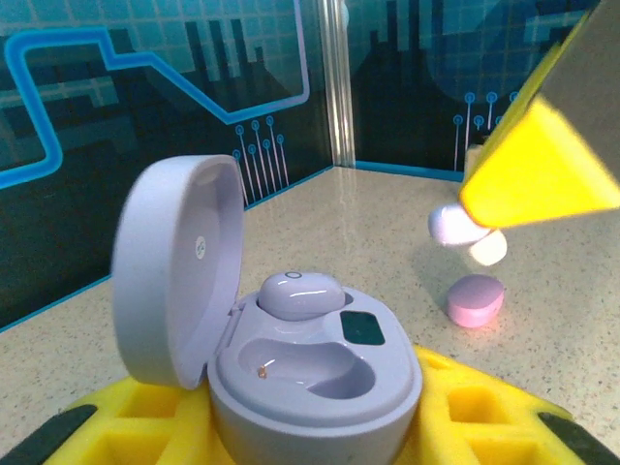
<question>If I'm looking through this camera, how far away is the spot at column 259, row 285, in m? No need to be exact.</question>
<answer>0.44</answer>
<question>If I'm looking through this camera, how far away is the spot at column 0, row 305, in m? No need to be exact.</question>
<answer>0.44</answer>
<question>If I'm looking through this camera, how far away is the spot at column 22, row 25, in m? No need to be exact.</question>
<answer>0.41</answer>
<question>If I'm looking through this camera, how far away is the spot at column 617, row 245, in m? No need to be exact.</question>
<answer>0.42</answer>
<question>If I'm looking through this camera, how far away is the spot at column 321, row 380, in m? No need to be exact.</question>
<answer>0.07</answer>
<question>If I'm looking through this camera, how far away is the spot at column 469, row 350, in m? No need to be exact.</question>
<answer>0.31</answer>
